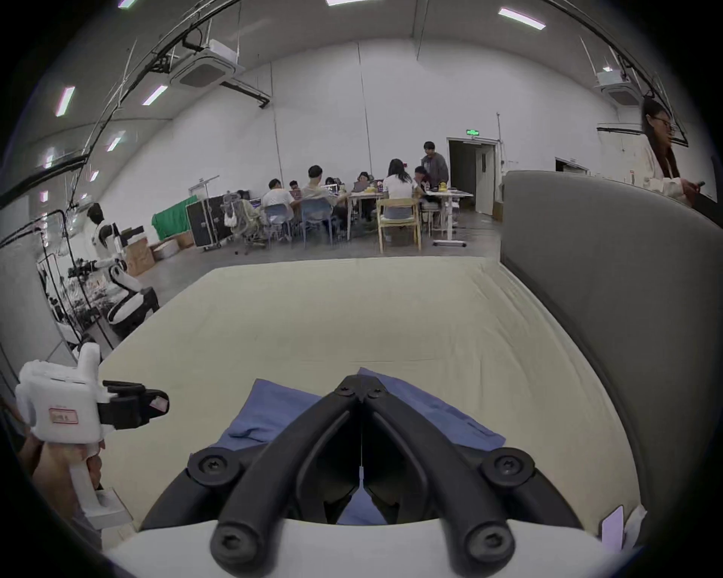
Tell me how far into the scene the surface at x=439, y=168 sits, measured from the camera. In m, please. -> about 3.32 m
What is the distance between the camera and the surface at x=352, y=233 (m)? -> about 3.84 m
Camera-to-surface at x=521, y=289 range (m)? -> about 0.76 m
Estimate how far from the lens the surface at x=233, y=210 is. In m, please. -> about 3.08 m
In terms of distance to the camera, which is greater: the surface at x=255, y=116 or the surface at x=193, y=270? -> the surface at x=255, y=116
